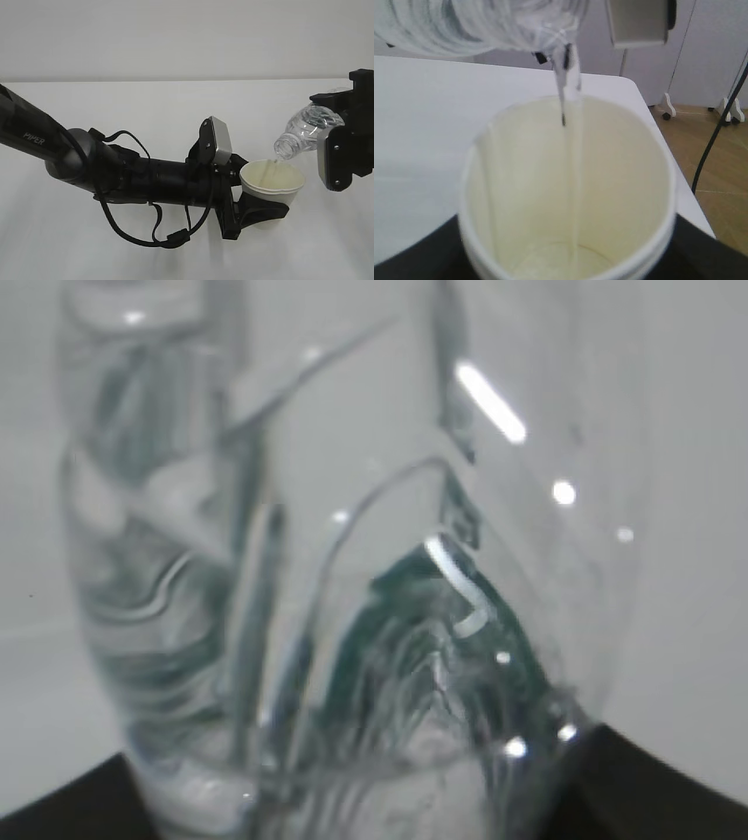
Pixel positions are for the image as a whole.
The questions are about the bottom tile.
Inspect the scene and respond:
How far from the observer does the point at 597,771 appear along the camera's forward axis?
7.1 centimetres

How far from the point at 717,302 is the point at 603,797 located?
0.413 meters

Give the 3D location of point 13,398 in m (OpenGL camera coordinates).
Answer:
(-0.136, 0.053, -0.217)

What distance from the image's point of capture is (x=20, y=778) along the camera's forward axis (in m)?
0.245

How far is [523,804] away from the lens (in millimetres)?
91

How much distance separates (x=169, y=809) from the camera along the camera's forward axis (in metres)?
0.066

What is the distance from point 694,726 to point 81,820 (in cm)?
40.1

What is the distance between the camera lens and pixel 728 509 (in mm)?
369

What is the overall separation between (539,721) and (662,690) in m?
0.342

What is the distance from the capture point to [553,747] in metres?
0.081

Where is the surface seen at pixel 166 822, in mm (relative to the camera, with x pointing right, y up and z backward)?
(-23, -31, -64)

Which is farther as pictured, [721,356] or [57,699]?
[721,356]

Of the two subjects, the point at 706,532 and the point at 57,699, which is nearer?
the point at 57,699

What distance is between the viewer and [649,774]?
0.234 feet

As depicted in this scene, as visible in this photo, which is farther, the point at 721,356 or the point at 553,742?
the point at 721,356

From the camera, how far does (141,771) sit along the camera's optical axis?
7.3 centimetres

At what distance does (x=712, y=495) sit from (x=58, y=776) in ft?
1.307
